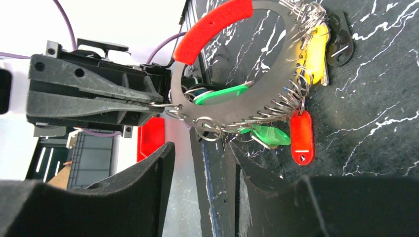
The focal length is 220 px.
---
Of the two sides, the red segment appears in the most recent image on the right.
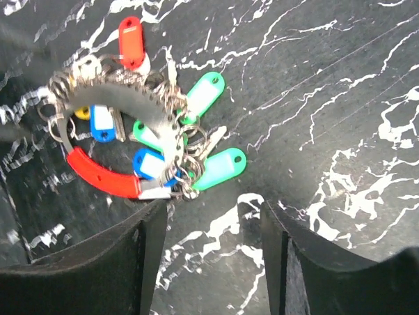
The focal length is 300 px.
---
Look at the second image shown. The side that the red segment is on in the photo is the left.
